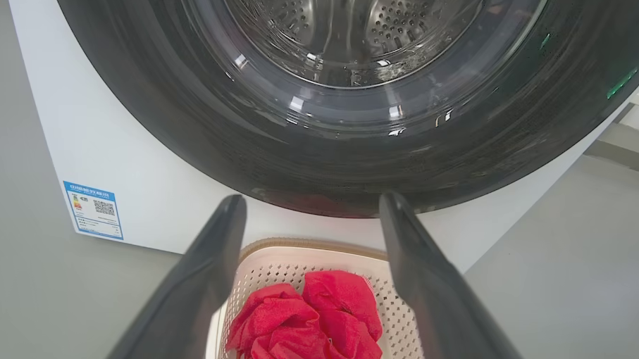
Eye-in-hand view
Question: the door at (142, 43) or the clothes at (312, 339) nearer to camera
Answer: The door is closer.

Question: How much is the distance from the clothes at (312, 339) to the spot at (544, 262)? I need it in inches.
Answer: Around 23.6 in, point to point.

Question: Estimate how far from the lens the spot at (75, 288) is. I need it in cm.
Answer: The spot at (75, 288) sits about 47.0 cm away.

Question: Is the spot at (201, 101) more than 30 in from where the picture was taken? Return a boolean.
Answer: false

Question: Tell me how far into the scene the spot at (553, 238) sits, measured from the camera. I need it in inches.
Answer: Looks like 32.2 in.

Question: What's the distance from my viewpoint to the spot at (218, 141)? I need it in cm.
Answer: Roughly 32.2 cm.

